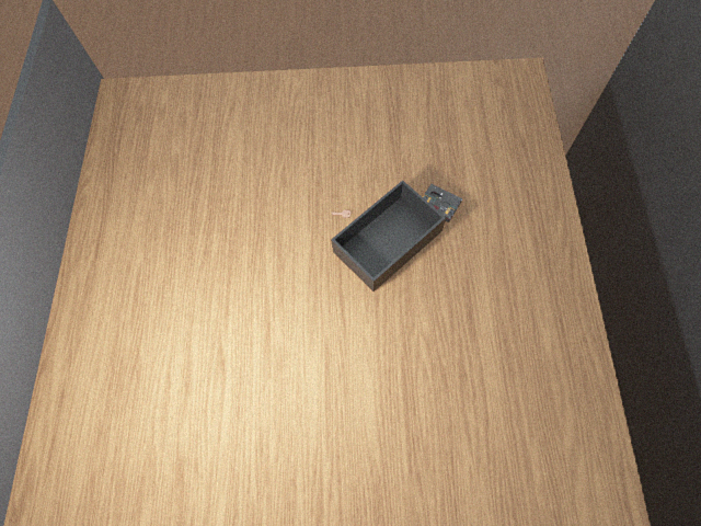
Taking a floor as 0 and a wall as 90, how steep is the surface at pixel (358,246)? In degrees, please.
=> 0
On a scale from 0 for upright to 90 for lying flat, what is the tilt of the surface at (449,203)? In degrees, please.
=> 84
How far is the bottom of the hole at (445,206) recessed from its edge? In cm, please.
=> 0.3
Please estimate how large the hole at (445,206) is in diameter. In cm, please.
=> 2.0
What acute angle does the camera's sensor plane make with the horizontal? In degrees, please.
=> 24
